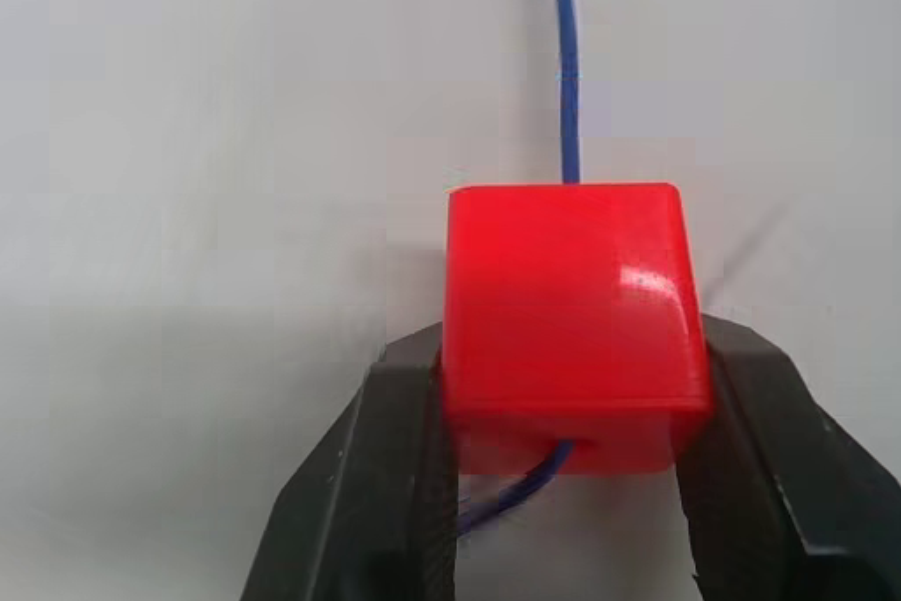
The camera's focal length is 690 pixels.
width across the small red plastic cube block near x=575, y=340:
2.9 centimeters
